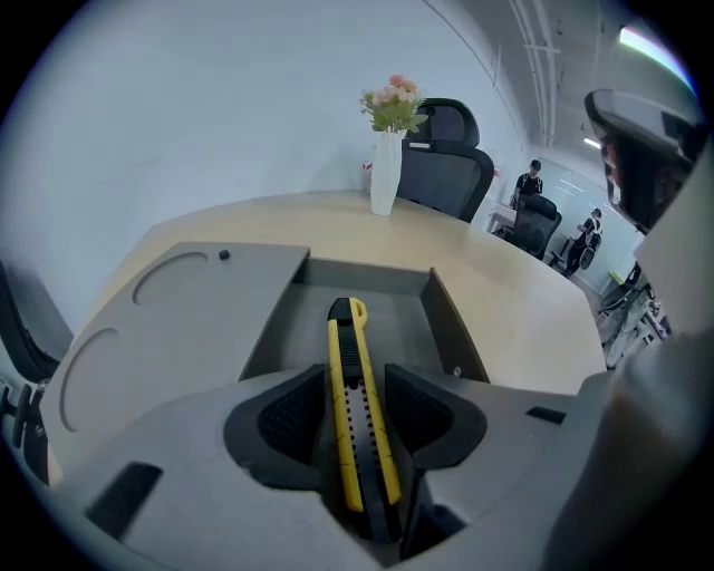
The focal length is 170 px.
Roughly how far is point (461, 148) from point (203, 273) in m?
0.697

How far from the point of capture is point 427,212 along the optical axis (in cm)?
54.1

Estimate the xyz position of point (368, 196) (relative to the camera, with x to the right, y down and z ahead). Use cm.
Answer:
(5.6, -35.3, 65.0)

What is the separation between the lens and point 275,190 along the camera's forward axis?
0.598 m

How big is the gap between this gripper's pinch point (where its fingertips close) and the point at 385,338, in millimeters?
32

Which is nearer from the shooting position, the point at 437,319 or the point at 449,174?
the point at 437,319

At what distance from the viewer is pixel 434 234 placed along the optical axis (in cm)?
33.3

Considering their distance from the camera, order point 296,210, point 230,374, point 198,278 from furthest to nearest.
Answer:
1. point 296,210
2. point 198,278
3. point 230,374

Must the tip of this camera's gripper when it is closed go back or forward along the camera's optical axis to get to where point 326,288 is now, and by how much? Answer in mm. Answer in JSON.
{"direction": "forward", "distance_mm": 69}

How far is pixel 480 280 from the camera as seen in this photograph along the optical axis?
18.3 centimetres

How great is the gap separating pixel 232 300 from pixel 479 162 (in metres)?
0.672

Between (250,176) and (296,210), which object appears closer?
(296,210)

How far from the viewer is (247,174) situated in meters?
0.501

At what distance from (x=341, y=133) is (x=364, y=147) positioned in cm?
13.6

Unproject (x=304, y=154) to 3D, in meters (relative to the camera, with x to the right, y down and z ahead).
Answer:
(-0.208, -0.522, 0.575)

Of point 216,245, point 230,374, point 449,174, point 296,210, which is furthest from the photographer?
point 449,174

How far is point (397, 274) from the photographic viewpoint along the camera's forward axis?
0.539 ft

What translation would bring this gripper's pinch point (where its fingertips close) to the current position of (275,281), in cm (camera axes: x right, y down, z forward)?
(-6.8, -5.4, 1.0)

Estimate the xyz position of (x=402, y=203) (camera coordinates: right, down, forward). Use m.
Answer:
(0.185, -0.311, 0.617)

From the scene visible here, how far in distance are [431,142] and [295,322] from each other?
0.700 metres

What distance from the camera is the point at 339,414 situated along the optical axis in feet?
0.251

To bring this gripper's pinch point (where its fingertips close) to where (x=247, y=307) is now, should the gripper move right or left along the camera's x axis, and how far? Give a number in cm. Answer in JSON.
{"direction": "left", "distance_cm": 7.8}

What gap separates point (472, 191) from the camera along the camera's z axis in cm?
46.5

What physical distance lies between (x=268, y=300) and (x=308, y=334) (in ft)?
0.150

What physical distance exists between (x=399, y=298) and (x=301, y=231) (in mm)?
215

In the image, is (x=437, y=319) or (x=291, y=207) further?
(x=291, y=207)

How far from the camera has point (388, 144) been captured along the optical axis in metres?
0.326
